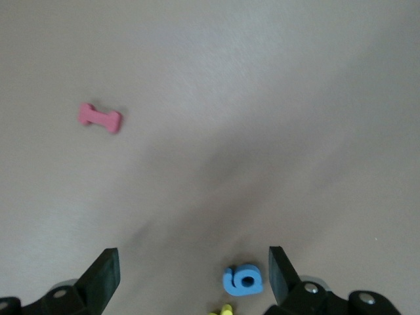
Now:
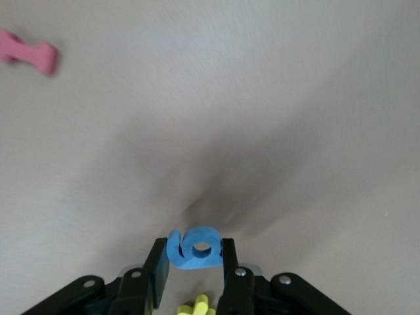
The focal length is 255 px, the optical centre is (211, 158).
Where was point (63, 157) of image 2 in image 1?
[122, 194]
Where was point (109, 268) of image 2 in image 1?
[153, 281]
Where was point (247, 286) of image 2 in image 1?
on the gripper
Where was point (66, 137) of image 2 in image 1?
[125, 179]
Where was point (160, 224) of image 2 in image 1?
[195, 246]
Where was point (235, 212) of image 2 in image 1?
[254, 237]
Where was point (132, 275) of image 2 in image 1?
on the gripper
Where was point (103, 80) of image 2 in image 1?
[155, 137]
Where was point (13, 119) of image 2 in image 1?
[86, 165]
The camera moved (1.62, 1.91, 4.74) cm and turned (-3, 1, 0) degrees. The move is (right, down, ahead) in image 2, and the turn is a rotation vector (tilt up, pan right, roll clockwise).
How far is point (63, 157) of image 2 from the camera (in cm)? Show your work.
Same point in image 1: (122, 194)
Lens distortion: small
With the camera's turn undone = (122, 194) rotated by (3, -1, 0) degrees = (118, 181)
Disparity in x = 118 - 63 = 55 px
Pixels from centre = 118 - 211 = -93 px
Depth = (focal length · move right - pixels from centre · move ahead) / disparity = (255 · 1.62 - (-93) · 4.74) / 55 = (413.1 - (-440.82)) / 55 = 853.92 / 55 = 15.5 cm
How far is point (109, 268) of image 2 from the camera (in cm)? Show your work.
Same point in image 1: (153, 281)
Lens distortion: small
With the camera's turn undone = (153, 281) rotated by (3, -1, 0) degrees = (150, 265)
Disparity in x = 150 - 109 = 41 px
Pixels from centre = 150 - 211 = -61 px
Depth = (focal length · move right - pixels from centre · move ahead) / disparity = (255 · 1.62 - (-61) · 4.74) / 41 = (413.1 - (-289.14)) / 41 = 702.24 / 41 = 17.1 cm
